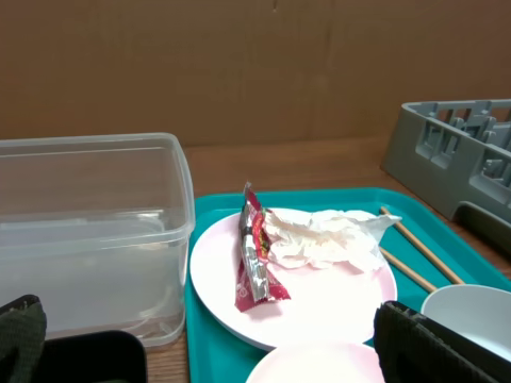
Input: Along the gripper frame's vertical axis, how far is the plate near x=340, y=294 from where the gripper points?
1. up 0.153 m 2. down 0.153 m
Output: 2
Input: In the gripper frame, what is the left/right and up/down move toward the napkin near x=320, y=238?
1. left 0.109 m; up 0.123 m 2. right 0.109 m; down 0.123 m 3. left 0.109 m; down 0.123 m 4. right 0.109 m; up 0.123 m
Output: 2
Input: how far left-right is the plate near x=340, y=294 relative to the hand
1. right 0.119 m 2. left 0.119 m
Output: 1
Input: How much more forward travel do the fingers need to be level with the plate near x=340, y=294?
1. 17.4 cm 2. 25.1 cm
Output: 1
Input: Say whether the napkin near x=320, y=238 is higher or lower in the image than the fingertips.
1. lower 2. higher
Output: 2
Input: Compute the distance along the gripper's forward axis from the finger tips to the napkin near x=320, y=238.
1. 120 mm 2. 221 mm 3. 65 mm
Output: 2
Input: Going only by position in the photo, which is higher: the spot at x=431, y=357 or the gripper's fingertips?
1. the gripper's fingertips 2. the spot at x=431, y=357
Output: 1
